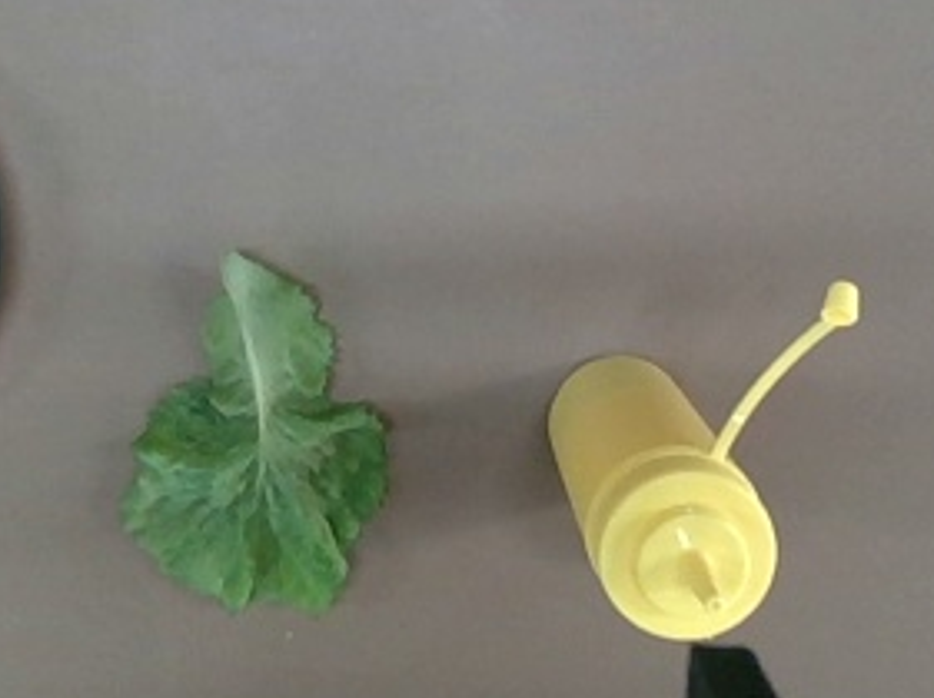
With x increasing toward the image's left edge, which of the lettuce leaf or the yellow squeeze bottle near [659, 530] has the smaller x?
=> the yellow squeeze bottle
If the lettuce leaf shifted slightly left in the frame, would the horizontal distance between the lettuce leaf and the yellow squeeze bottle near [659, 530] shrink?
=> no
